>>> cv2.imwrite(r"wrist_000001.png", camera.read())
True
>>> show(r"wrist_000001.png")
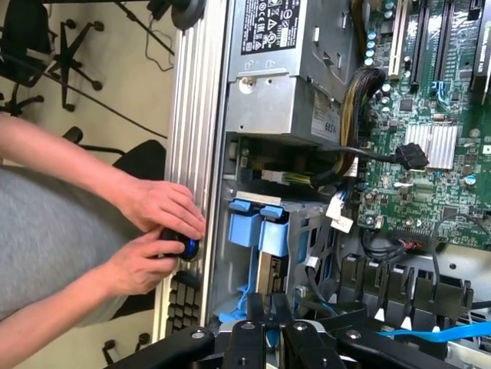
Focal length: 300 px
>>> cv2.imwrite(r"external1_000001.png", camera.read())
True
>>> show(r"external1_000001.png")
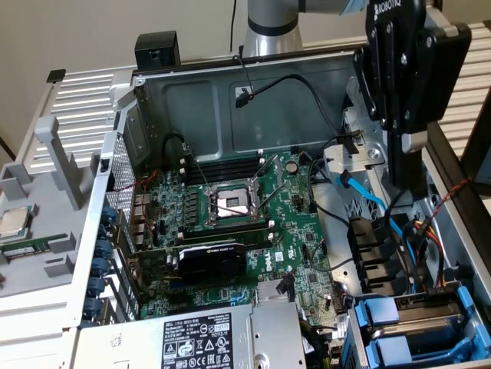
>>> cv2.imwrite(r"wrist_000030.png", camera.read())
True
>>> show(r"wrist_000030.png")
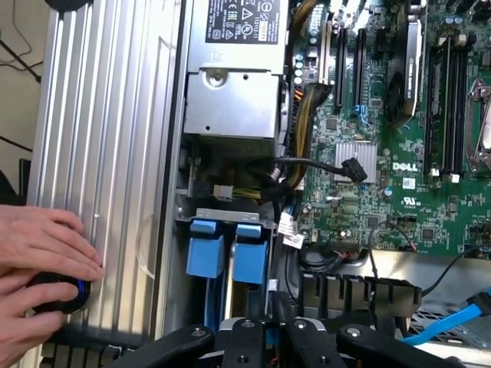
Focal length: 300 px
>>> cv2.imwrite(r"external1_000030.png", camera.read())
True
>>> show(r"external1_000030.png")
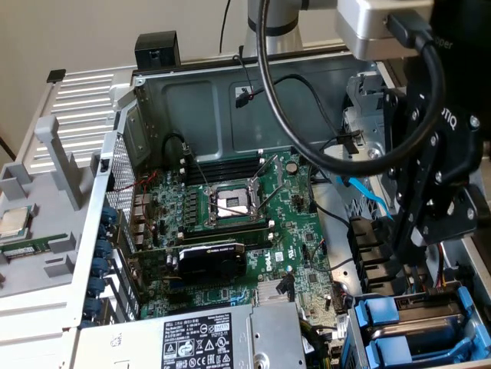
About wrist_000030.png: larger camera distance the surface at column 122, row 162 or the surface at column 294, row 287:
the surface at column 122, row 162
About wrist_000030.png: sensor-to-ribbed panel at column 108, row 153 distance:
15.6 inches
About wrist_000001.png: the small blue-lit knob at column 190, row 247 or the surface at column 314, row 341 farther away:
the small blue-lit knob at column 190, row 247
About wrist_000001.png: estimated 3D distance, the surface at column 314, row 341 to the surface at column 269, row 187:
9.8 inches
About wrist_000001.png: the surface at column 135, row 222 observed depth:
18.9 inches
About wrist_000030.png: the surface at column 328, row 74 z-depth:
13.1 inches
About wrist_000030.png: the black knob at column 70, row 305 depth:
13.6 inches
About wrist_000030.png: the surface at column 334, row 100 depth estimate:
13.5 inches
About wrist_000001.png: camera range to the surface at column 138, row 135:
80.4 inches
